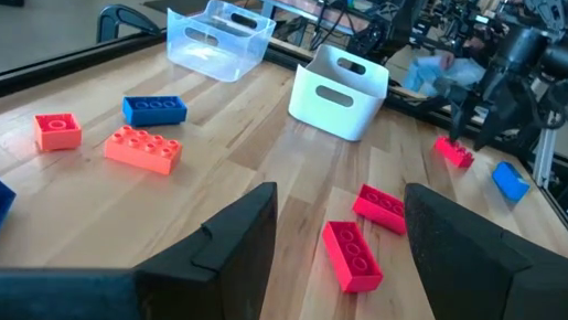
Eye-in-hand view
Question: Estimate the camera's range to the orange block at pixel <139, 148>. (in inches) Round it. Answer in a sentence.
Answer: The estimated depth of the orange block at pixel <139, 148> from the camera is 14 inches.

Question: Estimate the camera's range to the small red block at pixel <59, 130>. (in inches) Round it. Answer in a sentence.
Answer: The estimated depth of the small red block at pixel <59, 130> from the camera is 13 inches.

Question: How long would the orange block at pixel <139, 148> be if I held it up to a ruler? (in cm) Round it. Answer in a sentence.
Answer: The estimated length of the orange block at pixel <139, 148> is 7 centimetres.

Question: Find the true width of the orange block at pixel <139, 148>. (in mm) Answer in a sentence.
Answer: In reality, the orange block at pixel <139, 148> is 34 millimetres wide.

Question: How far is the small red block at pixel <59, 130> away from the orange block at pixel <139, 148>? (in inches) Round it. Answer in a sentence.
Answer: The distance separating the small red block at pixel <59, 130> and the orange block at pixel <139, 148> is roughly 3 inches.

